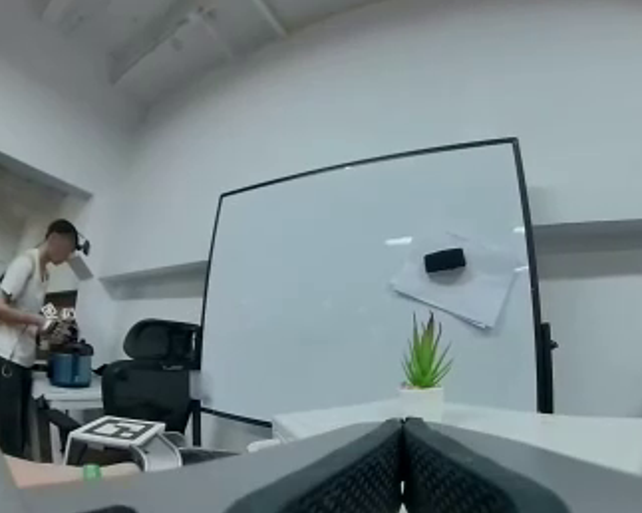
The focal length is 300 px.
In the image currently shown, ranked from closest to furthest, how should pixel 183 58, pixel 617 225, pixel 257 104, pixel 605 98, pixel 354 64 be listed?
pixel 617 225 < pixel 605 98 < pixel 354 64 < pixel 257 104 < pixel 183 58

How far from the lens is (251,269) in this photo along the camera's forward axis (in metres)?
1.123

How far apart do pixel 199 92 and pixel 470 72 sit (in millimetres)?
1987

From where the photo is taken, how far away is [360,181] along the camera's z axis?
3.219ft

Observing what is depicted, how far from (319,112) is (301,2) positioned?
953mm

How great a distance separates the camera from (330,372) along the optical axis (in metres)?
0.856

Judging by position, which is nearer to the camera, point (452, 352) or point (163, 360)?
point (452, 352)

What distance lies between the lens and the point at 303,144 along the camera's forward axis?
1.429 meters

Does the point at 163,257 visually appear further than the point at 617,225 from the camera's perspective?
Yes

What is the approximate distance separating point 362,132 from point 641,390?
4.836 feet

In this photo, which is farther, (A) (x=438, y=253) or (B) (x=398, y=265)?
(B) (x=398, y=265)

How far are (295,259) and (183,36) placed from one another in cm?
211.8

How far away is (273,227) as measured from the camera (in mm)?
1123

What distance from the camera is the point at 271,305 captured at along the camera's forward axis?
1.033 m

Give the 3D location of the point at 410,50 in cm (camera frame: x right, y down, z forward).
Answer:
(38.4, -103.1, 128.8)

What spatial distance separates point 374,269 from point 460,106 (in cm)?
78.3

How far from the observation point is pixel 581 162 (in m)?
0.746

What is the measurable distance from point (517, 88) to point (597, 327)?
977 millimetres

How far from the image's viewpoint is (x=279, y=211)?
3.708ft

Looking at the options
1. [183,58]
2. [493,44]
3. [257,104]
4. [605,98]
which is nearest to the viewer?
[605,98]

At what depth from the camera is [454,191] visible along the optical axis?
80.3 centimetres

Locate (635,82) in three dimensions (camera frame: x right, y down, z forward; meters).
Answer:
(1.176, -0.746, 0.679)

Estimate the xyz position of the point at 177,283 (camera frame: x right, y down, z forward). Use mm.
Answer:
(-883, 155, 1859)
